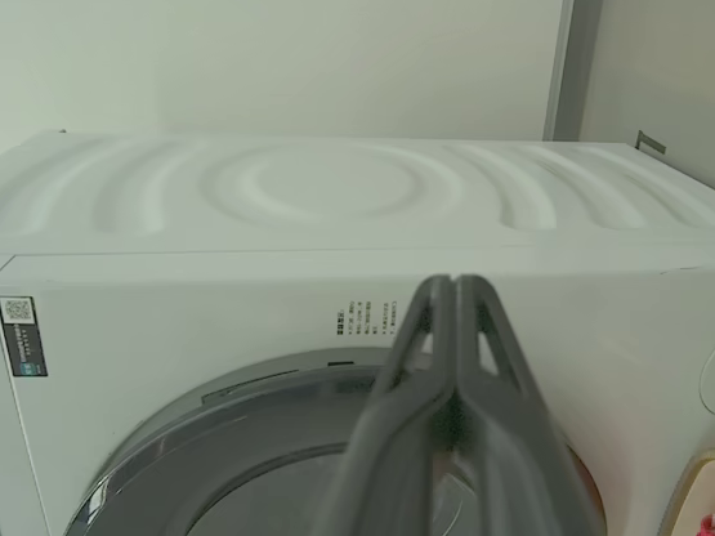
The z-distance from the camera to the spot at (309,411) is 46.2 centimeters.
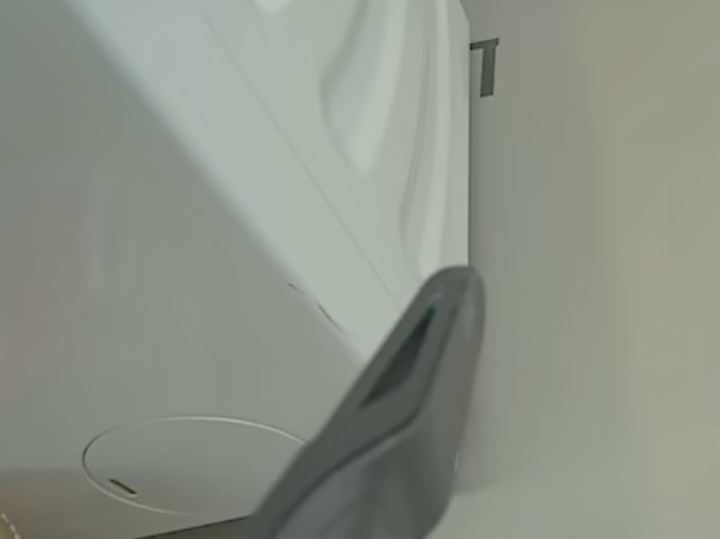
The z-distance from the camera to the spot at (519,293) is 54.7 centimeters.
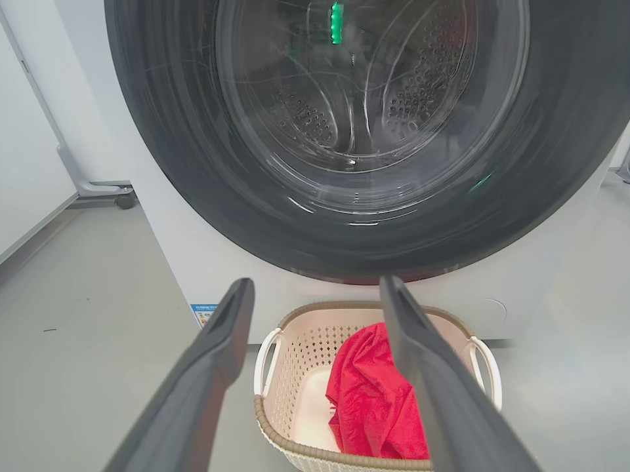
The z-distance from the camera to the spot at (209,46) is 32.6 centimeters.
